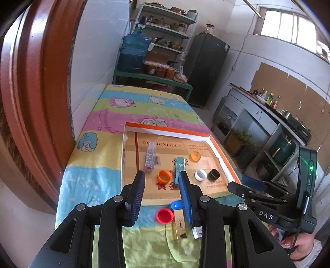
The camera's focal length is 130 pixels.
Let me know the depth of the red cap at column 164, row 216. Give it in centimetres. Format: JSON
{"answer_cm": 20.4}
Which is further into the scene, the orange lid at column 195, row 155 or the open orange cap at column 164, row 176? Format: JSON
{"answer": "orange lid"}
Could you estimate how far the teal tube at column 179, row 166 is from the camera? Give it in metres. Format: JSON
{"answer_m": 0.299}
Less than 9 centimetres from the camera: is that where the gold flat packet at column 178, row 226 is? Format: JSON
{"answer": false}
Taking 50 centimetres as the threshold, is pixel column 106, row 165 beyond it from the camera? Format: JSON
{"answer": false}
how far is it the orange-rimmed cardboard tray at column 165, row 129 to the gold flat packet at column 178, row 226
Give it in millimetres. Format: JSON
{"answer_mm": 275}
